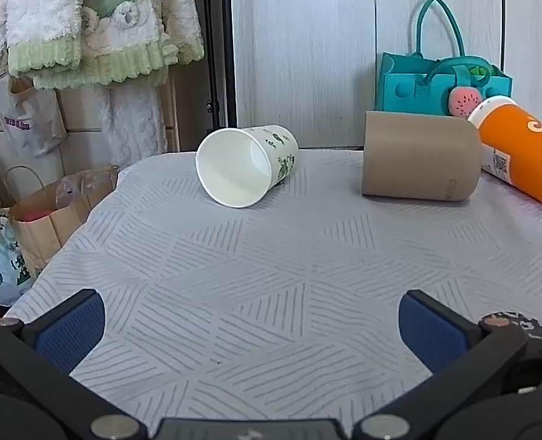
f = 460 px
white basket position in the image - not visible
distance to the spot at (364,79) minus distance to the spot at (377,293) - 77.7 centimeters
